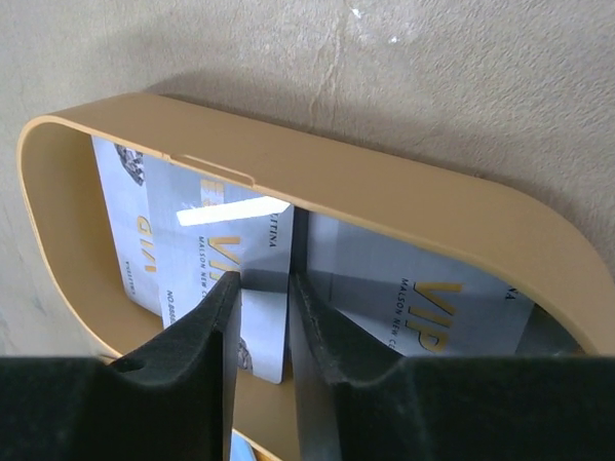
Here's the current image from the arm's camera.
Which is nearer in depth, the spot at (226, 111) or the spot at (157, 138)? the spot at (157, 138)
how far is it the spot at (115, 66) to the spot at (593, 145) 15.7 cm
If I drew a straight line from the spot at (32, 85) to the spot at (226, 111), how long would it be? 11.9 cm
Of the spot at (593, 145) and the spot at (196, 63), which lies nearer to the camera? the spot at (593, 145)
the spot at (32, 85) further from lens than the spot at (220, 97) yes
Roughly how far is the spot at (220, 97) from the spot at (157, 138) in the actual scene? 3.8 cm
